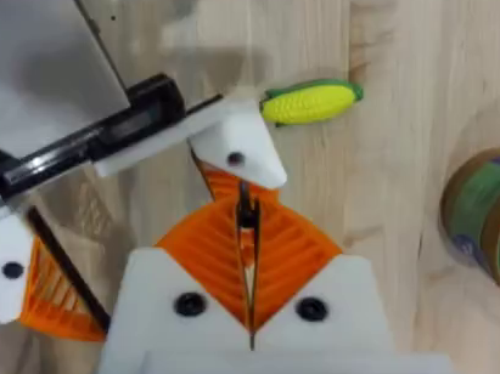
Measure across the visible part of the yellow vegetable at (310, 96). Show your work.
Real size: about 3.6 cm
Endpoints: (307, 82), (316, 122)
Size in the image = sqrt((316 - 307)^2 + (122 - 82)^2) = 41 px
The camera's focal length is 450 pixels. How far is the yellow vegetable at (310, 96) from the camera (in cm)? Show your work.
Distance from the camera = focal length * real size / size in the image = 450 * 3.6 / 41 = 39.5 cm
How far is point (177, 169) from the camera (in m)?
0.41
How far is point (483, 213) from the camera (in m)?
0.41
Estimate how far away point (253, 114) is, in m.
0.23
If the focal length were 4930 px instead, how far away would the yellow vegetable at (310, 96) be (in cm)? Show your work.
Distance from the camera = focal length * real size / size in the image = 4930 * 3.6 / 41 = 432.9 cm
